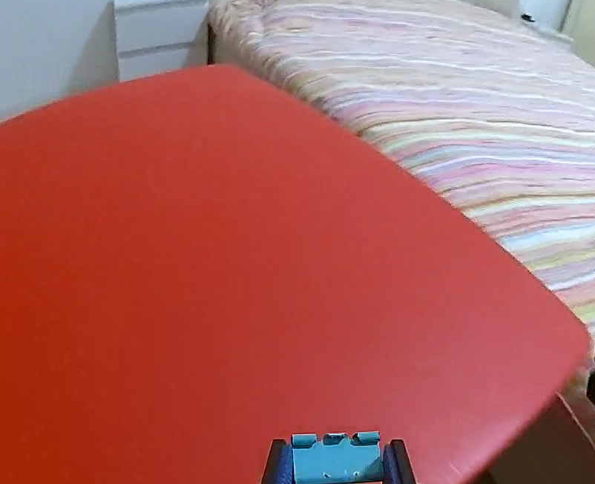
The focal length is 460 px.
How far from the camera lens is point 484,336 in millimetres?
329

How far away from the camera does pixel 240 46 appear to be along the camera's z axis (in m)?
1.244

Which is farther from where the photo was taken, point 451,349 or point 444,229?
point 444,229

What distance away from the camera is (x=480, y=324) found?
1.109 ft

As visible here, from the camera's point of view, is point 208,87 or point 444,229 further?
point 208,87

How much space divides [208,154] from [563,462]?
1.822 feet

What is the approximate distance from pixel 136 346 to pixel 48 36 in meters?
1.947

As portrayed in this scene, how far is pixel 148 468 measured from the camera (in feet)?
0.759

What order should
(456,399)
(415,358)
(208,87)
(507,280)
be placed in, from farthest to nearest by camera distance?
(208,87) → (507,280) → (415,358) → (456,399)

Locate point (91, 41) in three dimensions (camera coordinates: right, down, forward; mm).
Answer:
(-908, -936, 1756)

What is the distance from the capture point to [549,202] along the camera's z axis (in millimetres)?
629

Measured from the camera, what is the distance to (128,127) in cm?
56.5

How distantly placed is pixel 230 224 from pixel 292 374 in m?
0.168

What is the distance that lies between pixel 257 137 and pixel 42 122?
0.337 metres

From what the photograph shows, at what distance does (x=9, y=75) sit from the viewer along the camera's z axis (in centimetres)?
165.3

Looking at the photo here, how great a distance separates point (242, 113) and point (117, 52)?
4.072ft

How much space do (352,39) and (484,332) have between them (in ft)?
3.718

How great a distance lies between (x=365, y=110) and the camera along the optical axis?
2.647 feet

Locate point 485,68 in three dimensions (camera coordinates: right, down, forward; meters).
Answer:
(0.539, -0.549, 1.230)

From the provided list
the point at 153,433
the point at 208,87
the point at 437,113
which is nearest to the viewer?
the point at 153,433

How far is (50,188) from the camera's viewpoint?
0.452 meters

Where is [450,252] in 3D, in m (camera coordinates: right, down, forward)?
(0.140, 0.007, 0.405)

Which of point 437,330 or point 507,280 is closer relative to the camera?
point 437,330
